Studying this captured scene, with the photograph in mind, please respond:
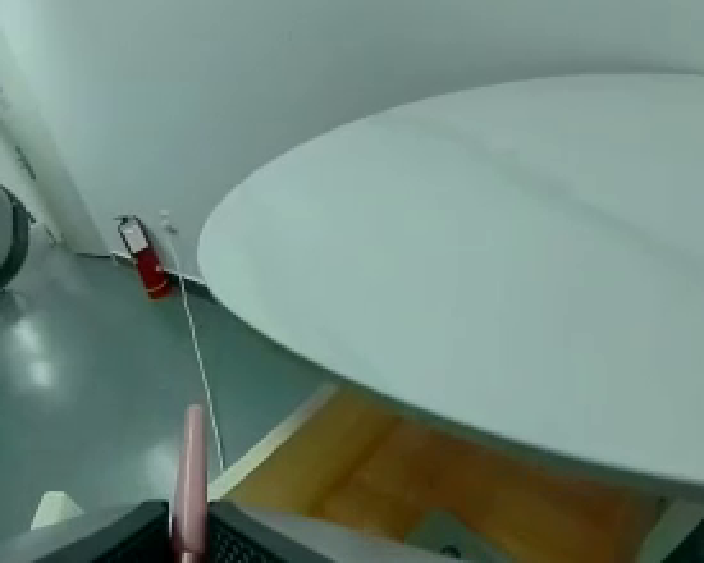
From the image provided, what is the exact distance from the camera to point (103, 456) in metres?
0.98

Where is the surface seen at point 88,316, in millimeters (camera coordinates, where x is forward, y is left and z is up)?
(1780, 1427, -177)

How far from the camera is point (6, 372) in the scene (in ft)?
4.75

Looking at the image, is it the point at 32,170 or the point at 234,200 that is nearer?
the point at 234,200

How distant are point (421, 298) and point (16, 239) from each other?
12.7 centimetres

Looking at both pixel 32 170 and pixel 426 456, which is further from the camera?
pixel 32 170

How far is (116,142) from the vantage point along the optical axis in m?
1.38

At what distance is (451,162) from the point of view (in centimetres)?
27.1

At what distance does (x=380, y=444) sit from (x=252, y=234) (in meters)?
0.22

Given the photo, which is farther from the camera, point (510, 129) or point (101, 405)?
point (101, 405)

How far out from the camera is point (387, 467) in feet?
1.07

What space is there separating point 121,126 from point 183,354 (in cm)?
95.4

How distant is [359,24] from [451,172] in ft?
1.74

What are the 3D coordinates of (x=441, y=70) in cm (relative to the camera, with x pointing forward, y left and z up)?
(60.9, -15.5, 32.4)

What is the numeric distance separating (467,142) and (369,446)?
25.7 cm

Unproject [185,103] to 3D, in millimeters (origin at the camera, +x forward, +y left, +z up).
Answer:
(1007, 443, 532)

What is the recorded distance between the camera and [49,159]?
204.0 cm

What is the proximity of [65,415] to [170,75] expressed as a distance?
1.30m

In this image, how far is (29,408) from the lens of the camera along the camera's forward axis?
1200mm

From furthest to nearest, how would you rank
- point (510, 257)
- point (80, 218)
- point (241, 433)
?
1. point (80, 218)
2. point (241, 433)
3. point (510, 257)

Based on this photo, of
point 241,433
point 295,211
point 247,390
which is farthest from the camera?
point 247,390

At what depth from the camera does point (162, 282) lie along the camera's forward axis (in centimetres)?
172.0

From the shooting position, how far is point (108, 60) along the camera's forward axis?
42.85 inches
